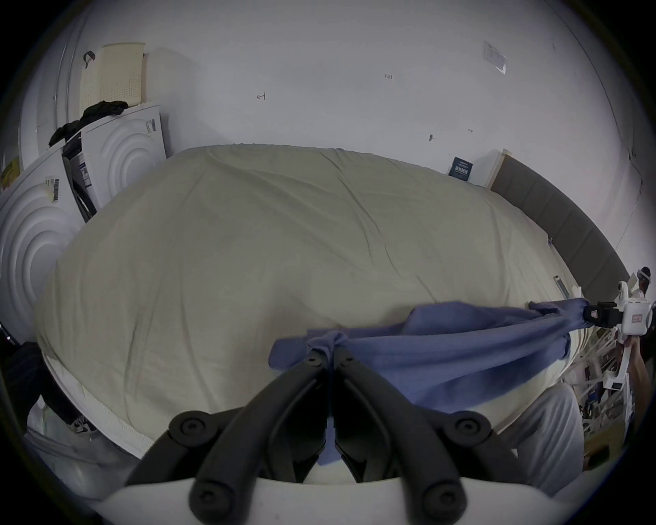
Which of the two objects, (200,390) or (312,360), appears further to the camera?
(200,390)

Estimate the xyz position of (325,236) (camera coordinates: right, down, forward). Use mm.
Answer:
(-6, -48, 340)

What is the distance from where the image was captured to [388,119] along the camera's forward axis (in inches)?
32.96

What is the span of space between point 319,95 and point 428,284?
1.020 meters

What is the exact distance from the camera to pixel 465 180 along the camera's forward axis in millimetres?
1068

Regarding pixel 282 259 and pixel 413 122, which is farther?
pixel 413 122

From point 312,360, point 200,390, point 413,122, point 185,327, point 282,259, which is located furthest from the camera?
point 413,122

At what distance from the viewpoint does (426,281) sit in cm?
30.1

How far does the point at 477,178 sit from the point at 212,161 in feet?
5.258

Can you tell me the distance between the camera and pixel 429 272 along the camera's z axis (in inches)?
12.46

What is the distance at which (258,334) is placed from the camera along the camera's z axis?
20.7 centimetres

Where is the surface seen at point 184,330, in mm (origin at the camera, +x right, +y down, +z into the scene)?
(-179, 83, 189)

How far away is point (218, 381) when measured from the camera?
0.529 feet

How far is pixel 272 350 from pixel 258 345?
0.79 inches

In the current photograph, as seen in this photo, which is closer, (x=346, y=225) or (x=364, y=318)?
(x=364, y=318)

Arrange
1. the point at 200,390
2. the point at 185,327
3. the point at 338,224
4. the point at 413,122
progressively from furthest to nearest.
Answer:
the point at 413,122, the point at 338,224, the point at 185,327, the point at 200,390

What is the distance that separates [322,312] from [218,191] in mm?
399

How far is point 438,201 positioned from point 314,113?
0.769 meters

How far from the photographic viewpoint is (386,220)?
1.344ft

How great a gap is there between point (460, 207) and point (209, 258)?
74.6cm

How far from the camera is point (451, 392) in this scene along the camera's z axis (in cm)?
15.9

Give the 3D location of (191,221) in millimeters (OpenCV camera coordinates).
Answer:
(-277, -85, 326)

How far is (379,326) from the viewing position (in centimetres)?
23.4
